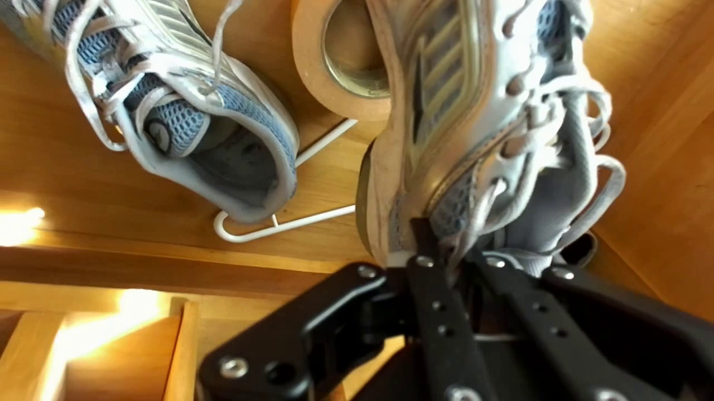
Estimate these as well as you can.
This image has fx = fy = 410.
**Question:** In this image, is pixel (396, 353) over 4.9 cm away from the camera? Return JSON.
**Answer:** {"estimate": true}

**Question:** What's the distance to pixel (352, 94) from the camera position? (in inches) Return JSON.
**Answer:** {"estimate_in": 11.7}

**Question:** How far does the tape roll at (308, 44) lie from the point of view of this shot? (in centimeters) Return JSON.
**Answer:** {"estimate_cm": 26.6}

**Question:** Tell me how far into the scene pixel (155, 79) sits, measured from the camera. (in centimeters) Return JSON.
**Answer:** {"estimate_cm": 21.5}

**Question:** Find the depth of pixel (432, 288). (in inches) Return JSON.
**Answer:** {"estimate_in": 4.2}

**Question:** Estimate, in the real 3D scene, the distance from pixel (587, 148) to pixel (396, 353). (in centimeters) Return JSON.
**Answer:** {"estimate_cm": 8.8}

